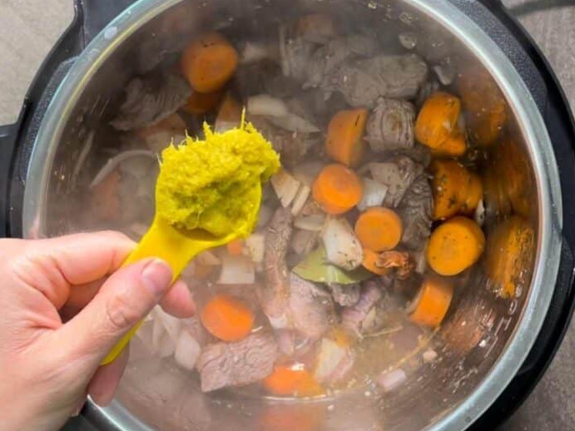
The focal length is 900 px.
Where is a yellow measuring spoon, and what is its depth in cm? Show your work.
Pixel: (179, 250)
Endpoints: (101, 364), (259, 182)
Apparent span = √((259 - 101)² + (364 - 182)²) = 241 px
Physical span ≈ 9.4 cm
Depth = focal length · physical span / apparent span = 900 · 9.4 / 241 = 35.1 cm
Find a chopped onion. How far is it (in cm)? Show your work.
Pixel: (116, 164)
Endpoints: (89, 183), (146, 150)
Apparent span = √((146 - 89)² + (183 - 150)²) = 66 px
Physical span ≈ 3.2 cm
Depth = focal length · physical span / apparent span = 900 · 3.2 / 66 = 43.6 cm
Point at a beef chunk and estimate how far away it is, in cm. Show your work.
Pixel: (276, 268)
Endpoints: (274, 327), (280, 207)
Apparent span = √((280 - 274)² + (327 - 207)²) = 120 px
Physical span ≈ 5.9 cm
Depth = focal length · physical span / apparent span = 900 · 5.9 / 120 = 44.2 cm
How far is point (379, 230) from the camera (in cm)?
44.6
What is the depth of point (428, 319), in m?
0.441
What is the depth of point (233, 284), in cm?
45.2
